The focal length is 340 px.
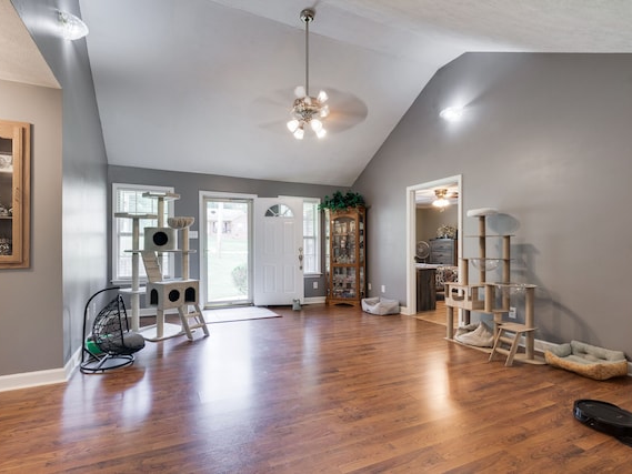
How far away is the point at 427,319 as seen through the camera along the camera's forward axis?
207 inches

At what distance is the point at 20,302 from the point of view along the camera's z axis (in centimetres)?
255

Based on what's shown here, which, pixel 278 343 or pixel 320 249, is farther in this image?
pixel 320 249

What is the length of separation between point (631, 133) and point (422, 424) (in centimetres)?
303

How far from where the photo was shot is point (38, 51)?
7.09ft

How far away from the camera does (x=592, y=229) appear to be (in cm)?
326

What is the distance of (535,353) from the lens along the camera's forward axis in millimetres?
3635

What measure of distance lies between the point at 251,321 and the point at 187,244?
5.08ft

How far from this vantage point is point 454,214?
9.61 meters

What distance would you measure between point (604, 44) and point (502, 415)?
2955 millimetres

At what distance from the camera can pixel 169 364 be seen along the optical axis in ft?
10.3

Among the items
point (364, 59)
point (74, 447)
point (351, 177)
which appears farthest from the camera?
point (351, 177)

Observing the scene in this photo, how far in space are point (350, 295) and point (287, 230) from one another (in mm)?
1719

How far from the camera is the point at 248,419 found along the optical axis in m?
2.18

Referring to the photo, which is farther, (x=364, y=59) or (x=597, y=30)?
(x=364, y=59)

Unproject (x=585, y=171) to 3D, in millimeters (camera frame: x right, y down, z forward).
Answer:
(2552, -621, 3299)

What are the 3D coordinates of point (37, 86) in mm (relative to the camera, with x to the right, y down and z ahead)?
(-2233, -1208, 2609)

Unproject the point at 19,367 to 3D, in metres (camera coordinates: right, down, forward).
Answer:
(-2.33, 1.03, 2.56)

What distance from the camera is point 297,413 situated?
226 cm

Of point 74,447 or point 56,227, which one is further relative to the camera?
point 56,227

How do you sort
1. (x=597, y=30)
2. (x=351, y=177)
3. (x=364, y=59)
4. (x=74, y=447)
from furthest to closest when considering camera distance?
(x=351, y=177) > (x=364, y=59) > (x=597, y=30) > (x=74, y=447)

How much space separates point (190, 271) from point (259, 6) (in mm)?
3972

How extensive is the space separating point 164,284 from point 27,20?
2560mm
